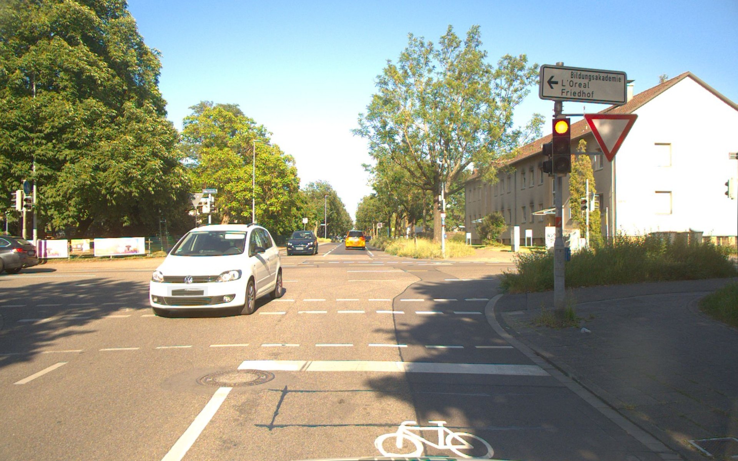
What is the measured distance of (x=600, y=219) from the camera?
33.7m

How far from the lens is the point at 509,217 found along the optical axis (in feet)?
189

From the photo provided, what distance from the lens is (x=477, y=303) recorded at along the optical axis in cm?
1262

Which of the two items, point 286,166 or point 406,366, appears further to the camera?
point 286,166

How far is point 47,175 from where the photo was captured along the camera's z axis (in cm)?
2929

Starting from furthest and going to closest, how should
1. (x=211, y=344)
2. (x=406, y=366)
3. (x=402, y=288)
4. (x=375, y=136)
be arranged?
(x=375, y=136)
(x=402, y=288)
(x=211, y=344)
(x=406, y=366)

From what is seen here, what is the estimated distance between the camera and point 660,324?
8.97m

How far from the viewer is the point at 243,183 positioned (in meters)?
50.8

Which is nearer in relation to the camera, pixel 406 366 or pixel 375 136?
pixel 406 366

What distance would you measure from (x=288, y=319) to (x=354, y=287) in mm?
5830

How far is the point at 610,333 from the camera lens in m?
8.61

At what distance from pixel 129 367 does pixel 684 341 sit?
22.0 ft

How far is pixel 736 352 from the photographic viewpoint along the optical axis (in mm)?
7239

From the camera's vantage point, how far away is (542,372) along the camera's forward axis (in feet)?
22.3

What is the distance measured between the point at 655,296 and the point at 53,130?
27.7 m

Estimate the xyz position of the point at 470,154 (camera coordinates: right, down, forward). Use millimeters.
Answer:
(5588, -4056, 36309)

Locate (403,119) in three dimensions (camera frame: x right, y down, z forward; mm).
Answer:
(1648, -5964, 36148)

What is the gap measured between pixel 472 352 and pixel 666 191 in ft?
112

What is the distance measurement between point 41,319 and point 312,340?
233 inches

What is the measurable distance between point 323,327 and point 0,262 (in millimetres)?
19278

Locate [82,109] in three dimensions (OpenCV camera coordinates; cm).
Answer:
(-1407, -537, 2982)

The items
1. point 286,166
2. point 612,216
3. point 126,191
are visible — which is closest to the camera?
point 126,191
